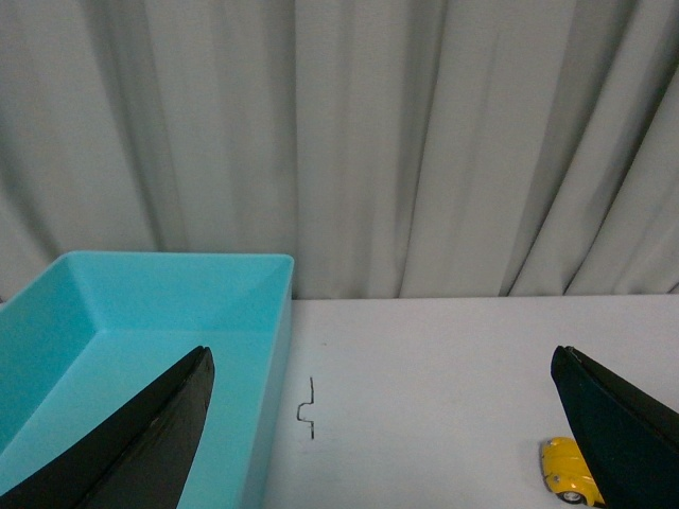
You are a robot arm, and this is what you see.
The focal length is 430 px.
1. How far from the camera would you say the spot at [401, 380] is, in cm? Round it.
43cm
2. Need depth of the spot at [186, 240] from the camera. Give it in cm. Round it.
48cm
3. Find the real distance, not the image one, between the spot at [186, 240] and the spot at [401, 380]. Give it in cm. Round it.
28cm
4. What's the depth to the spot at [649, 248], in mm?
514mm
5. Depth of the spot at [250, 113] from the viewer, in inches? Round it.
16in
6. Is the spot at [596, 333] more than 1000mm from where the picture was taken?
No
